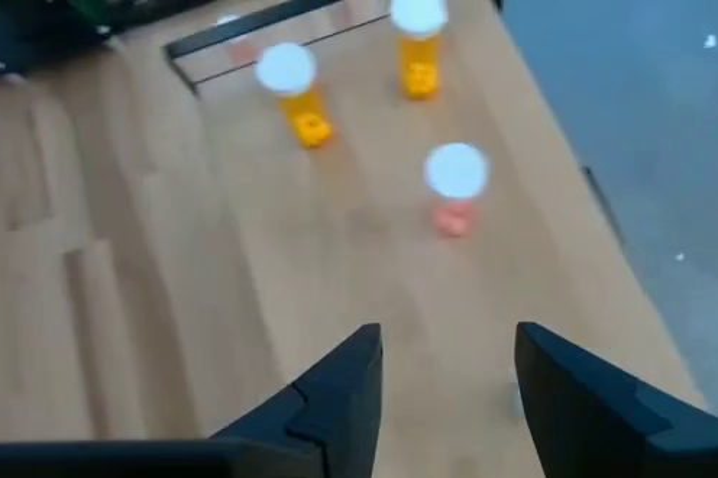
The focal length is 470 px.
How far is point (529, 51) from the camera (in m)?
1.440
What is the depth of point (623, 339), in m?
0.241
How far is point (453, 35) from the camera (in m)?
0.289
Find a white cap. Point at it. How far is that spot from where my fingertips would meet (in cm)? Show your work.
Where the fingertips would meet: at (457, 341), depth ≈ 10.9 cm
White cap: at (455, 164), depth ≈ 20.6 cm
Forward = object depth − fingertip depth = 20.6 − 10.9 = 9.7 cm
Right of the fingertips ≈ 0.8 cm
Down from the fingertips ≈ -6.1 cm
Total distance = √(forward² + right² + down²) = √(9.7² + 0.8² + (-6.1)²) = 11.5 cm
